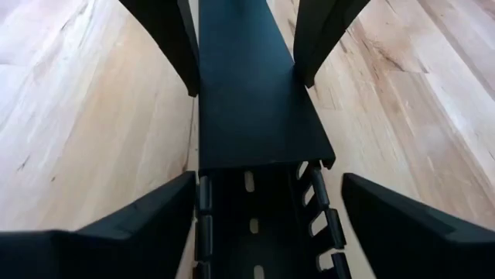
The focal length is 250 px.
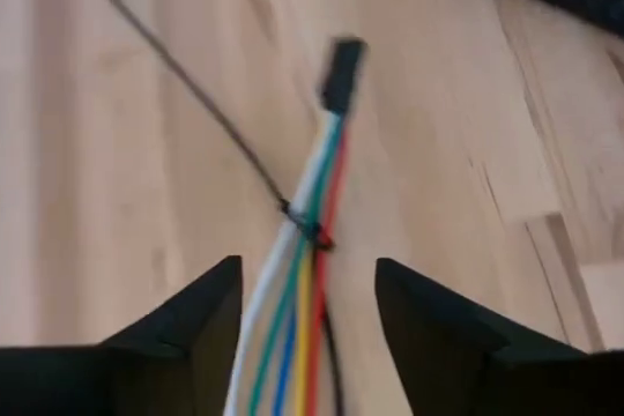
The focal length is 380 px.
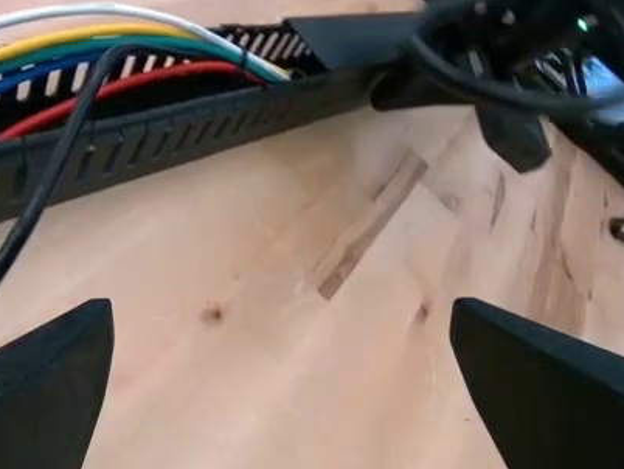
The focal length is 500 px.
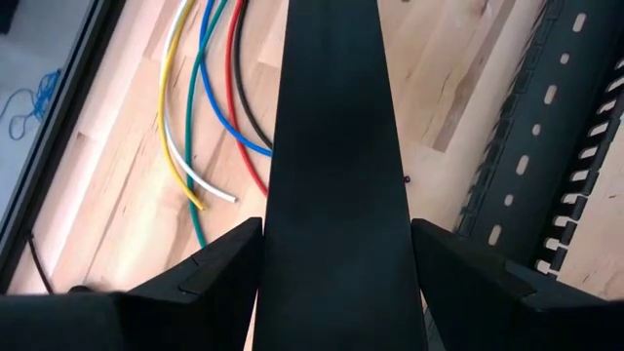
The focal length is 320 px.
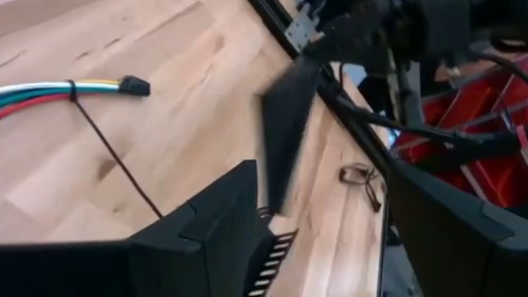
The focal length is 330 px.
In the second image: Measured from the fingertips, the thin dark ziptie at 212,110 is 15 centimetres away.
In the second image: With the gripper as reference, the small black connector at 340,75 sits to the right.
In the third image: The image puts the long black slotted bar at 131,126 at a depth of 21 centimetres.
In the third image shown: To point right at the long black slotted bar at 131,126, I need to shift 6 centimetres to the left and 3 centimetres up.
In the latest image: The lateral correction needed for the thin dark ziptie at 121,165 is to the left.
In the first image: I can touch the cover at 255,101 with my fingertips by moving 1 centimetre to the left, 3 centimetres up and 1 centimetre forward.
